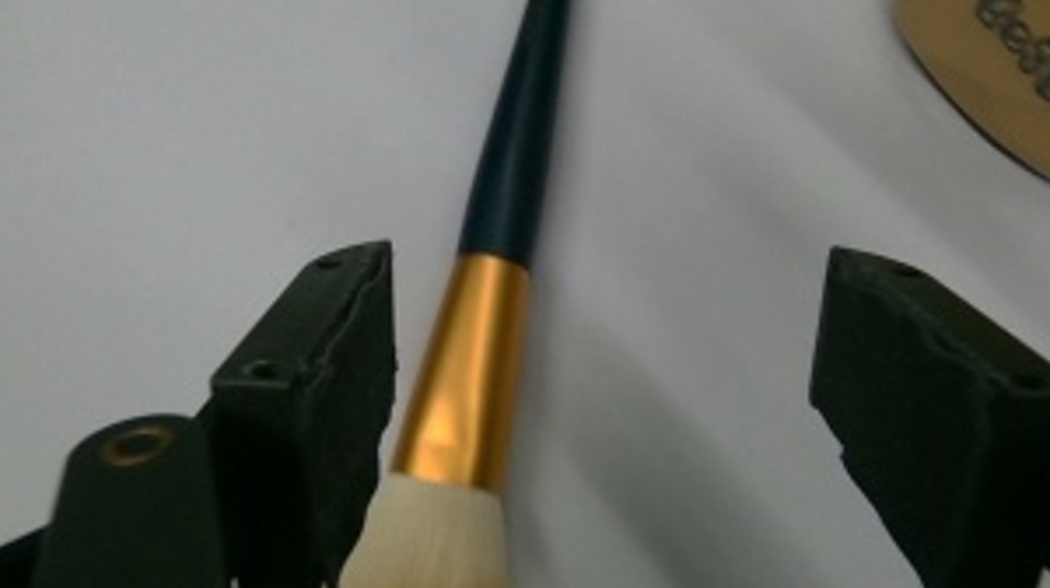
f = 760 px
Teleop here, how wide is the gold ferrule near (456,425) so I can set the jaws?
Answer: Approx. 1.8 cm
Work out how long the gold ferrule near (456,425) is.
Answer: Approx. 4.5 cm
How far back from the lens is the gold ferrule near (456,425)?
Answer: Approx. 14.8 cm
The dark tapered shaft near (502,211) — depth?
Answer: Approx. 16.5 cm
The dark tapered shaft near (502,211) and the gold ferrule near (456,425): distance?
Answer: Approx. 4.6 cm
